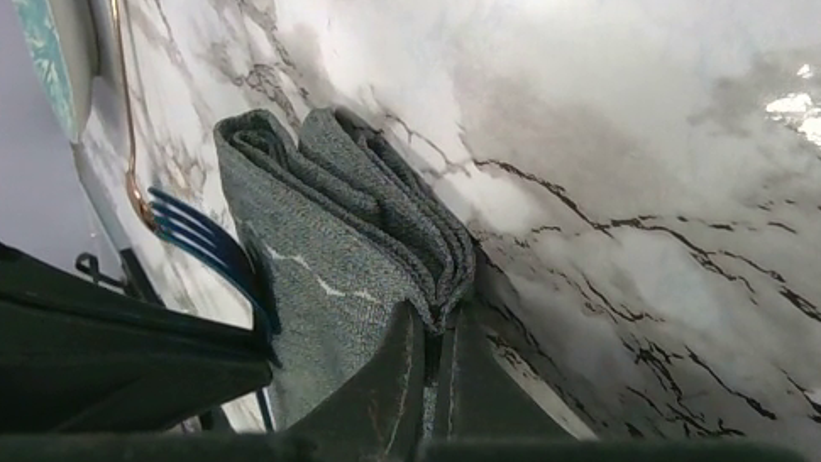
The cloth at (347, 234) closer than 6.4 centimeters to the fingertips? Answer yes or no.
Yes
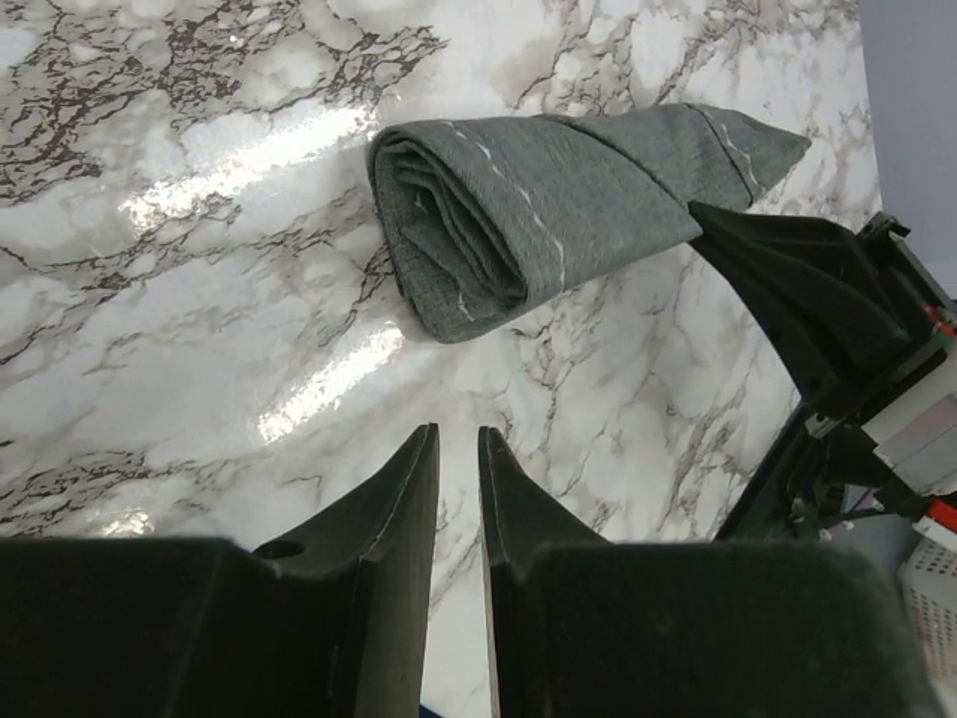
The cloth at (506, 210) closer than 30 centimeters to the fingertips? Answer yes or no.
Yes
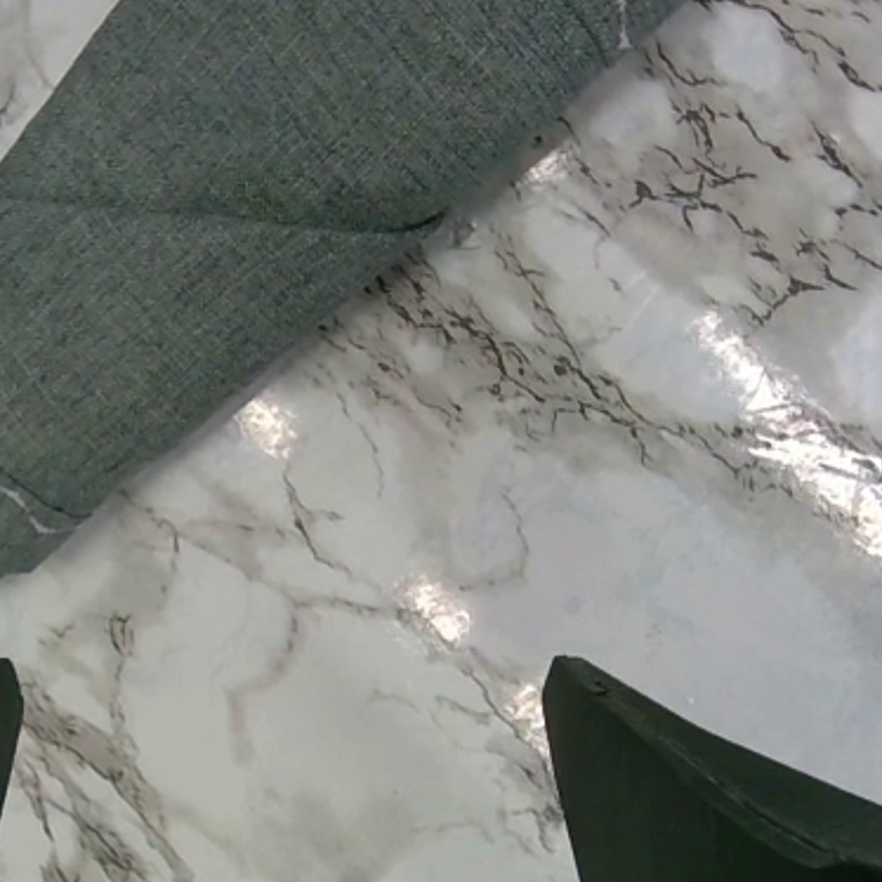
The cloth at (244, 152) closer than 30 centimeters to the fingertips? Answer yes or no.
Yes
